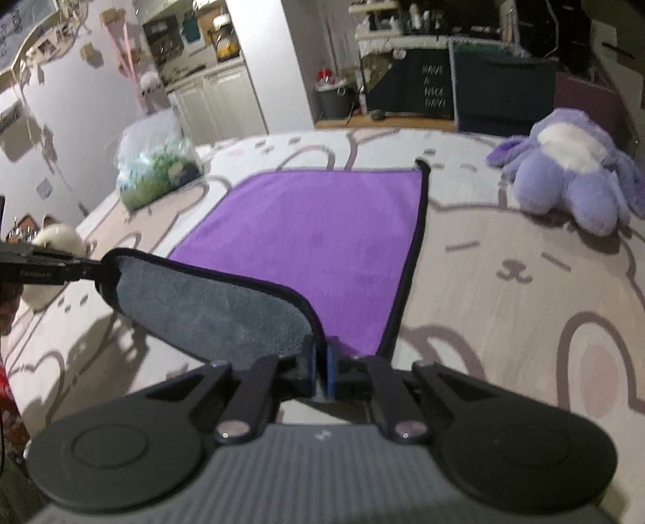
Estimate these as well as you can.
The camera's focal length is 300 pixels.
Question: For this image, determine the depth of pixel (475, 343).
A) 20 centimeters
B) 12 centimeters
Answer: A

Question: For this image, determine the depth of pixel (159, 396).
A) 7 centimeters
B) 13 centimeters
Answer: A

Question: For this image, determine the depth of pixel (124, 167).
A) 79 centimeters
B) 29 centimeters
C) 48 centimeters
D) 131 centimeters
Answer: C

Question: For this image, determine the depth of pixel (385, 191).
A) 61 centimeters
B) 20 centimeters
C) 107 centimeters
D) 35 centimeters
Answer: D

